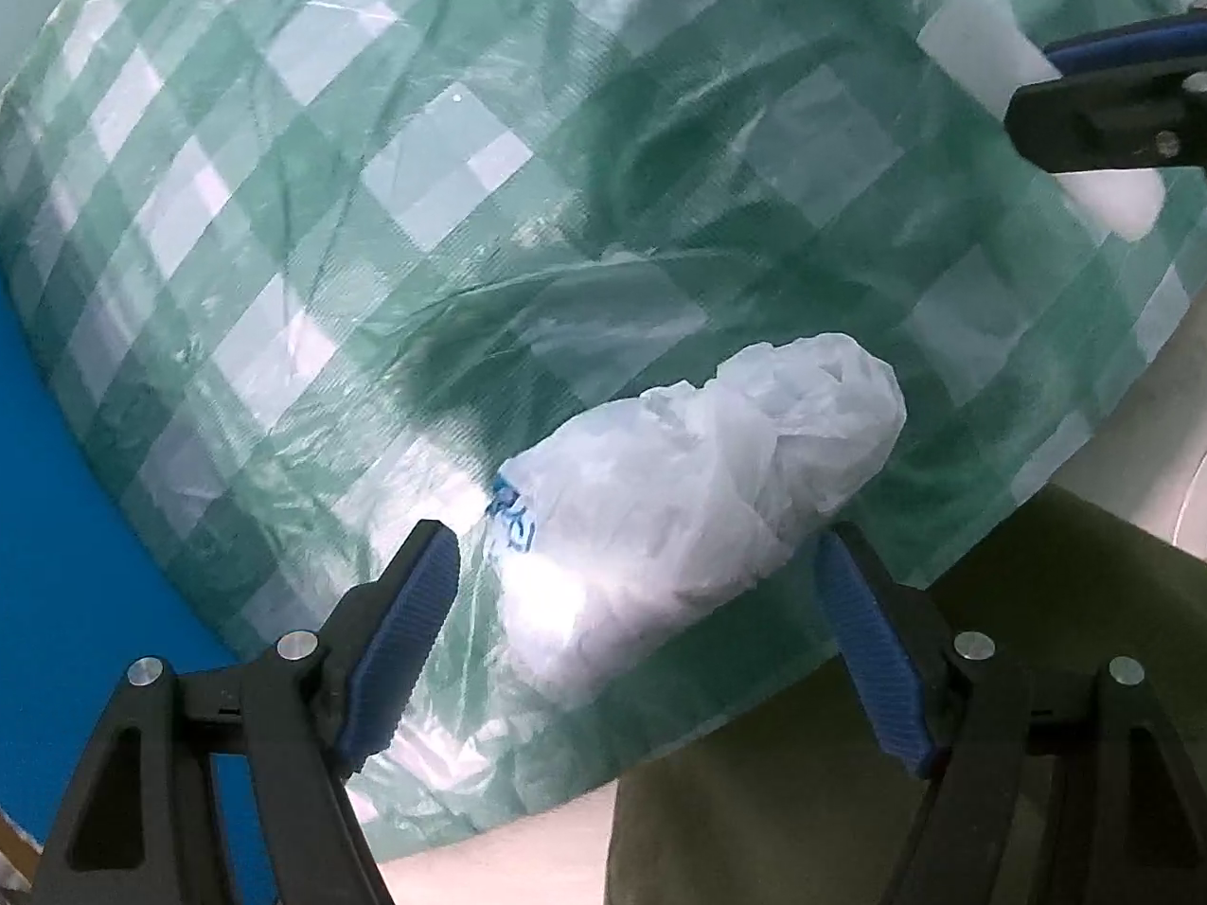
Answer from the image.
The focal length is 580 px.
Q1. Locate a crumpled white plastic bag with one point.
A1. (695, 493)

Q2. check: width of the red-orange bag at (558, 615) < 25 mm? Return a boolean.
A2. not in this picture

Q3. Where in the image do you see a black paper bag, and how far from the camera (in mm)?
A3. no black paper bag visible

